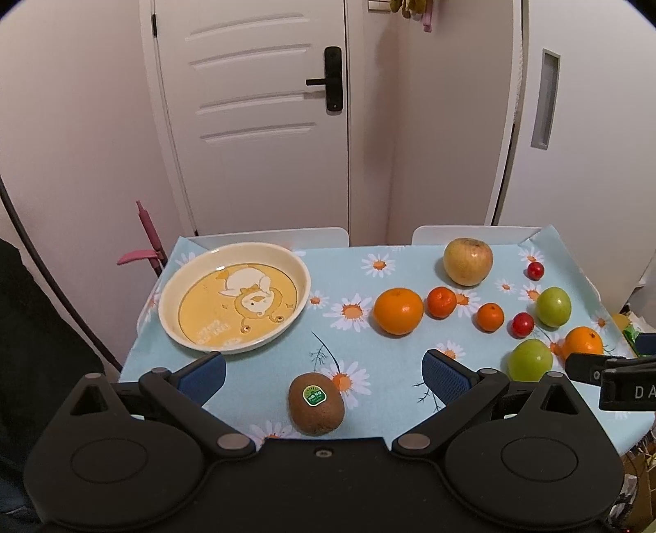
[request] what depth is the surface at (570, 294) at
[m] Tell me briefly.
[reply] 0.382m, roughly.
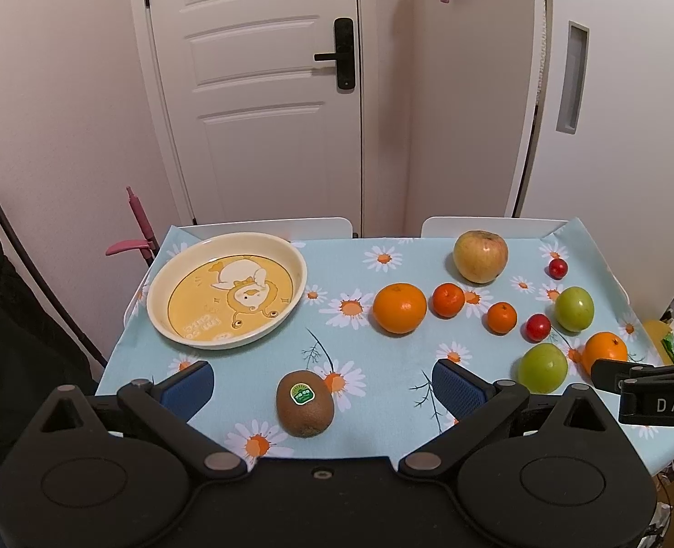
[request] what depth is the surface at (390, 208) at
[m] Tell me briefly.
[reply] 1.476m, roughly.
